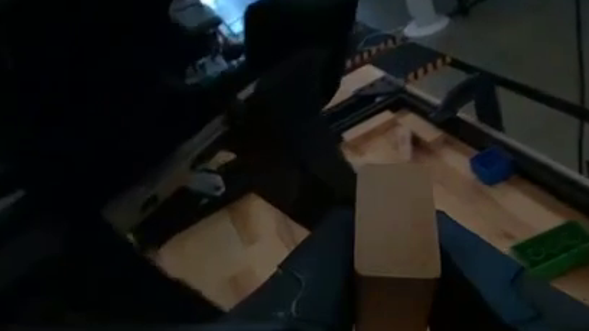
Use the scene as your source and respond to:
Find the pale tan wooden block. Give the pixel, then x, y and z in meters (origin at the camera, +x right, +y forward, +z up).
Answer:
(394, 263), at (0.017, 0.079, -0.017)

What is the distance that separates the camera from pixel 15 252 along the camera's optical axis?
119 mm

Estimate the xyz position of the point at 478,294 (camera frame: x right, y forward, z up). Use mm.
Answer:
(27, 67, -19)

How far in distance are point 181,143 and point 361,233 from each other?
0.082 m

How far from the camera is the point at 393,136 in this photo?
628 millimetres

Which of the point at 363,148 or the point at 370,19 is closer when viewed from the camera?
the point at 363,148

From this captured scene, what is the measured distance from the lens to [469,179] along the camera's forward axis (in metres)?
0.509

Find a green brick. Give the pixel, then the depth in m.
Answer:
[550, 247], 0.378 m

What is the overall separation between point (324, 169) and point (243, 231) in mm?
460

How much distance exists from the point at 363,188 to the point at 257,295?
32mm

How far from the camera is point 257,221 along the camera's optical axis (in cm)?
59.5

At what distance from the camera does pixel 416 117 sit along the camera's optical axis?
0.621 m

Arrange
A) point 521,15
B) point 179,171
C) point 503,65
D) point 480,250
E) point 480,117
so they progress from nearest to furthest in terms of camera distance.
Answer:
1. point 480,250
2. point 179,171
3. point 480,117
4. point 503,65
5. point 521,15

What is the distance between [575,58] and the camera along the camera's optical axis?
2.039m

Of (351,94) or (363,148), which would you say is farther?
(351,94)

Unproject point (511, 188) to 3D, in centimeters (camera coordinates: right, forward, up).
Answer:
(22.9, 47.6, -2.5)

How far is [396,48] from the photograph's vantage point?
2811mm

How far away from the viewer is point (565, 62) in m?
2.036
